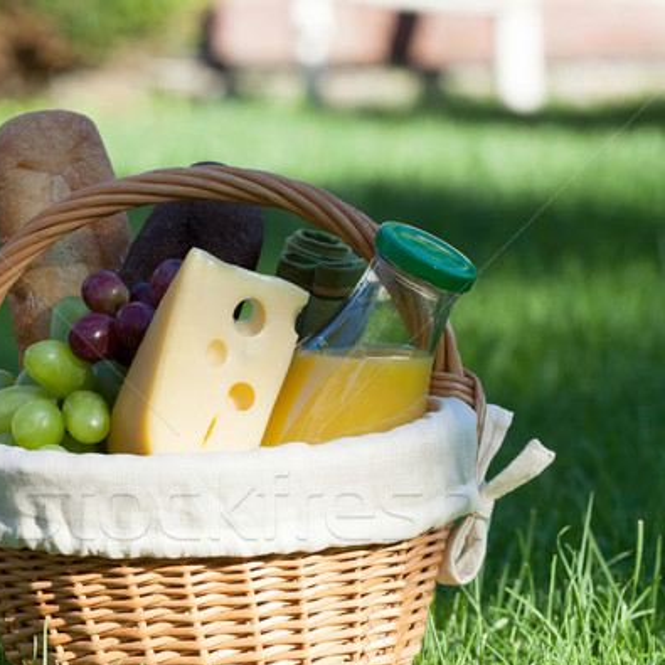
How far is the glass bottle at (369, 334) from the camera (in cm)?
204.0
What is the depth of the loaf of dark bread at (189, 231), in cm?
212.6
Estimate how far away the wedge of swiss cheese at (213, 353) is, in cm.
202.0
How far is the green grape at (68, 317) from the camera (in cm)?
210.4
